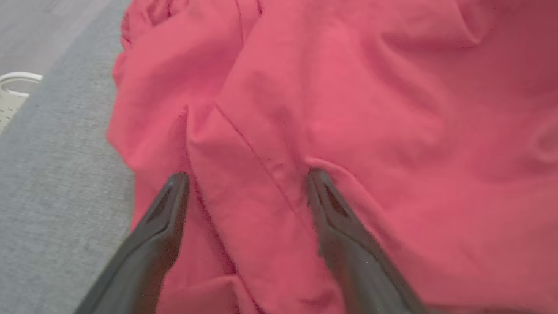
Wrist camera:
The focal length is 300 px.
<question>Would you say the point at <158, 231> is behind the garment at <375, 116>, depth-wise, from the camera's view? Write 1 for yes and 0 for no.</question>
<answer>0</answer>
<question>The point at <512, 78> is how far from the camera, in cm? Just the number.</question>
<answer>12.1</answer>
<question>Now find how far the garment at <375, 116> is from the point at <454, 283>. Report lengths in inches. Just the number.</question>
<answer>2.2</answer>
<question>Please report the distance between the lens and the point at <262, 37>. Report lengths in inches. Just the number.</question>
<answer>4.1</answer>
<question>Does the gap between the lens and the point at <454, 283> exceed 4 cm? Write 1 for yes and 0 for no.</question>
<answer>1</answer>
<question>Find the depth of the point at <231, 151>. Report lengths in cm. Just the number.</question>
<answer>9.5</answer>
